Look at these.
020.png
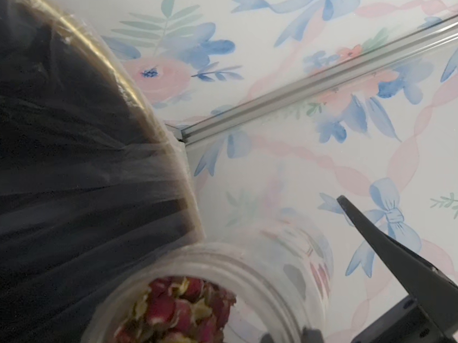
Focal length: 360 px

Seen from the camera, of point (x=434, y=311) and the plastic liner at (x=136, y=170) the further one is the plastic liner at (x=136, y=170).
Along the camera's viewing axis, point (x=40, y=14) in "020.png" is 16.2 centimeters out.
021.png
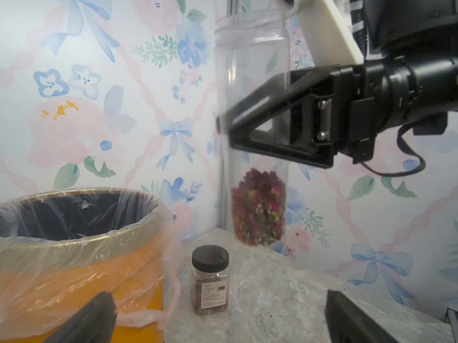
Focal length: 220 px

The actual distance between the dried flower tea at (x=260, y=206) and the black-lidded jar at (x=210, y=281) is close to 33.9 centimeters.
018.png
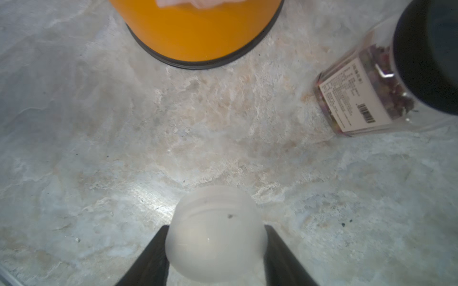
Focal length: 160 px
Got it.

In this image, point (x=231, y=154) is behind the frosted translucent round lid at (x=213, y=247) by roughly 13.8 centimeters.
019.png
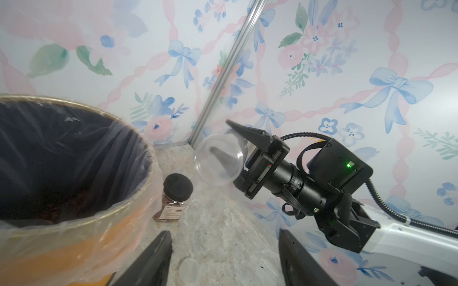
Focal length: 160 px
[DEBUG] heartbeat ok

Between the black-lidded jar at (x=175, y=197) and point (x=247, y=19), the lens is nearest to the black-lidded jar at (x=175, y=197).
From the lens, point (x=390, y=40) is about 48.5 centimeters away.
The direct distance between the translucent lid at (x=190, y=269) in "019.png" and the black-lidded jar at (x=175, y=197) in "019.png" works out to 17.9 centimeters.
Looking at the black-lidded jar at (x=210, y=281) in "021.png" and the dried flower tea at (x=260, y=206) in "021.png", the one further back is the black-lidded jar.
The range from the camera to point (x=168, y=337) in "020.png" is 12.2 centimeters.
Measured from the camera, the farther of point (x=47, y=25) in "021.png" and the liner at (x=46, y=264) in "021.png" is point (x=47, y=25) in "021.png".
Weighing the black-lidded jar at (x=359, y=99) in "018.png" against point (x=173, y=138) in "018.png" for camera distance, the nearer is the black-lidded jar at (x=359, y=99) in "018.png".
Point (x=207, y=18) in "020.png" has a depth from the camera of 47.9 centimeters.
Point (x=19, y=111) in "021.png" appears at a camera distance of 44.0 centimeters.
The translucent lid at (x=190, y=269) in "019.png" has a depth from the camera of 41.8 centimeters.
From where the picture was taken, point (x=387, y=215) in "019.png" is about 25.2 centimeters away.
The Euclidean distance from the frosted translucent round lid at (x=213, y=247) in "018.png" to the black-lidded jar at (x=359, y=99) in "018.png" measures 17.7 centimeters.
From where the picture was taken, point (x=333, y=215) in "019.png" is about 23.8 centimeters away.
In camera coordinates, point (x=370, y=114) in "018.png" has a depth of 14.8 centimeters.
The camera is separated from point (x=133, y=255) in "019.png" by 37.7 centimeters.
